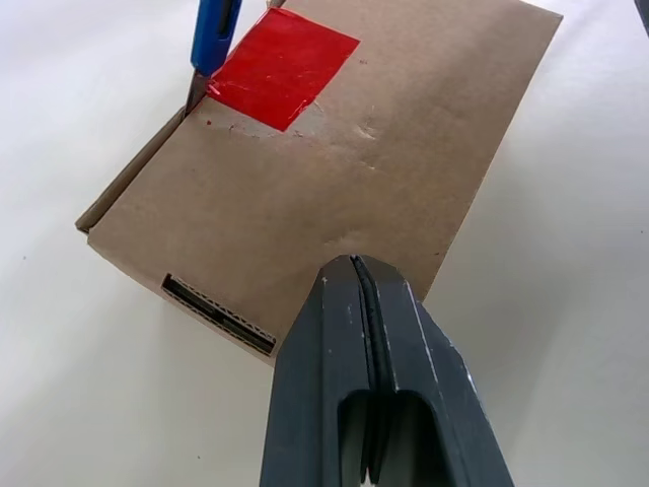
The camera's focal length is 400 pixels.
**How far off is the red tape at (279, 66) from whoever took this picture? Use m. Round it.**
Approx. 0.13 meters.

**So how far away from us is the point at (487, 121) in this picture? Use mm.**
Approx. 117 millimeters.

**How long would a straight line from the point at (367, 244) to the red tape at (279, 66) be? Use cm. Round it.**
Approx. 7 centimeters.

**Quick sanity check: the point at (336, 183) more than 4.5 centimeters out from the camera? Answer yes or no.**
Yes.

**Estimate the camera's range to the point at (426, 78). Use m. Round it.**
Approx. 0.12 meters.

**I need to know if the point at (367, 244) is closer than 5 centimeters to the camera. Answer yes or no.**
No.

